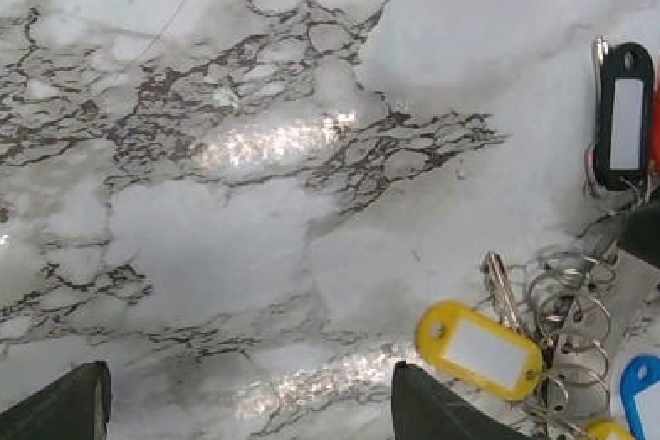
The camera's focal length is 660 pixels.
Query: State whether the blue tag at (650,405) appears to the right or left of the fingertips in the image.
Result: right
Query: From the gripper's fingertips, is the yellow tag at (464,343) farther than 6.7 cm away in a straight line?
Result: yes
